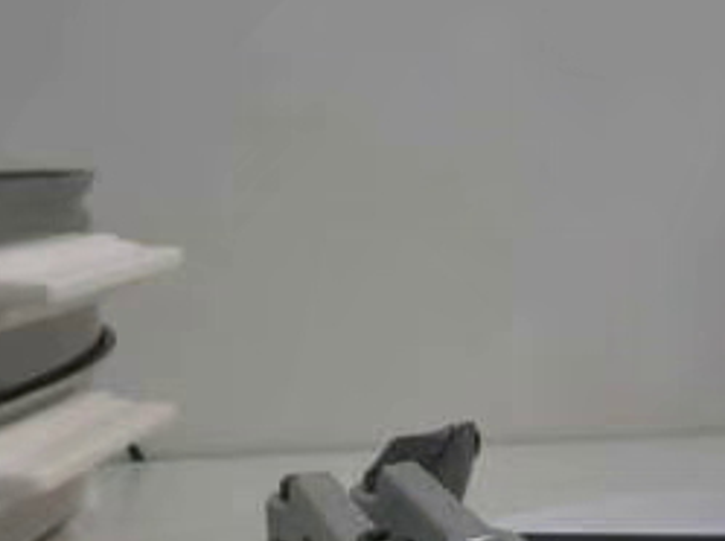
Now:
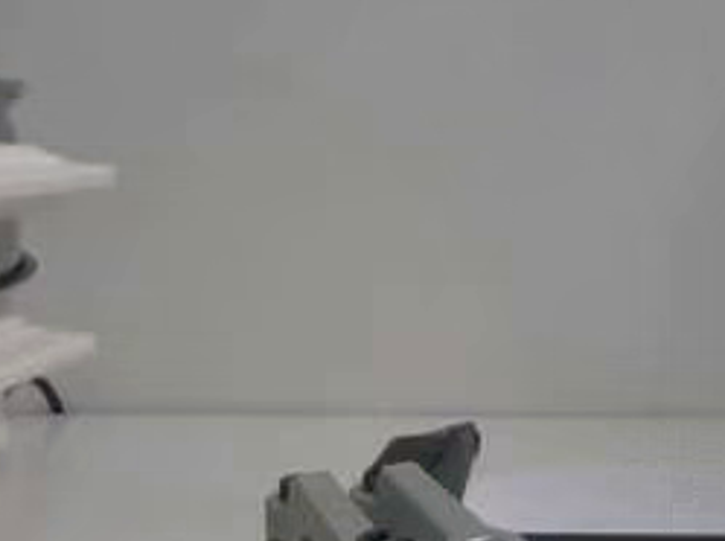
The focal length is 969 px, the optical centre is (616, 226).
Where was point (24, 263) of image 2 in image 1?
[105, 336]
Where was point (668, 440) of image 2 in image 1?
[715, 458]
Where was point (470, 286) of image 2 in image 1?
[516, 318]
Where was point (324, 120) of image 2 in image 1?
[368, 168]
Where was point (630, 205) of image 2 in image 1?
[665, 231]
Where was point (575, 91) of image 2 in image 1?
[605, 125]
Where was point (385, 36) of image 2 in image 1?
[421, 84]
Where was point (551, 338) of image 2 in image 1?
[597, 364]
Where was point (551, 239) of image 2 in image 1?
[591, 269]
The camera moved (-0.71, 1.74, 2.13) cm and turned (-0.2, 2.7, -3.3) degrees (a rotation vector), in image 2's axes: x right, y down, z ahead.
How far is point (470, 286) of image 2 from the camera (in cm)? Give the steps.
Match in image 1: (516, 318)
Lens distortion: small
Corrected for the turn = (516, 318) rotated by (0.2, -2.7, 3.3) degrees = (465, 308)
Disparity in y = 308 - 286 = 22 px
Pixels from centre = 308 - 226 = 82 px
Depth = (focal length * move down - pixels from centre * move ahead) / disparity = (969 * 1.74 - 82 * 2.13) / 22 = (1686.06 - 174.66) / 22 = 1511.4 / 22 = 68.7 cm
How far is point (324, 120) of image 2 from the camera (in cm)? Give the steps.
Match in image 1: (368, 168)
Lens distortion: small
Corrected for the turn = (368, 168) rotated by (0.2, -2.7, 3.3) degrees = (323, 148)
Disparity in y = 148 - 120 = 28 px
Pixels from centre = 148 - 226 = -78 px
Depth = (focal length * move down - pixels from centre * move ahead) / disparity = (969 * 1.74 - (-78) * 2.13) / 28 = (1686.06 - (-166.14)) / 28 = 1852.2 / 28 = 66.2 cm
